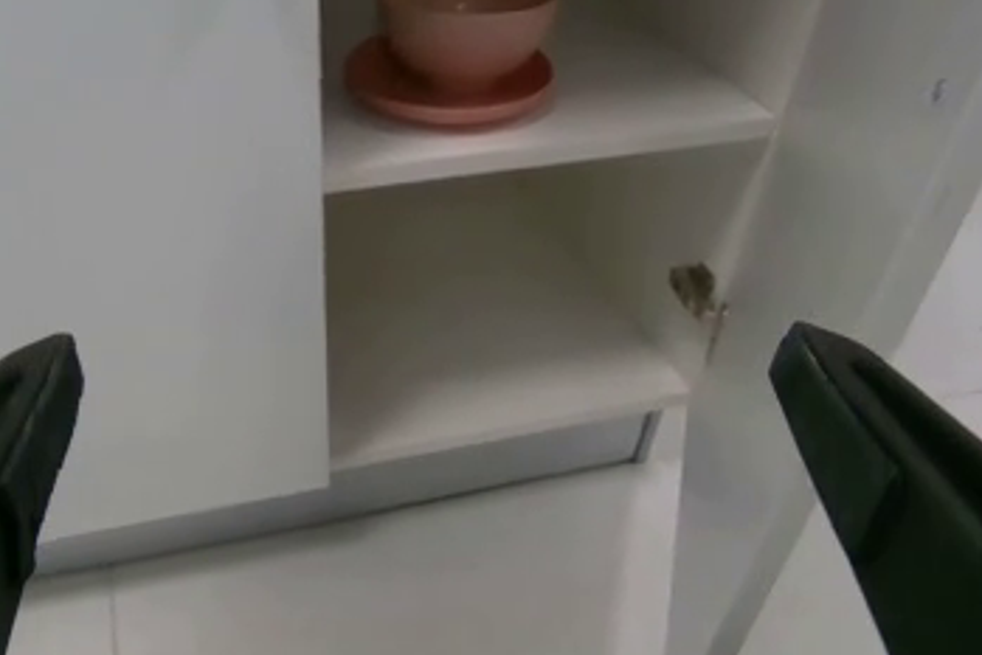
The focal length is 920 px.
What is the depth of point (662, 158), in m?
0.86
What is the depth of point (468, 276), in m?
0.99
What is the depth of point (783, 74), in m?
0.69
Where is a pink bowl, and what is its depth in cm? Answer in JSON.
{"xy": [462, 40], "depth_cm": 67.6}
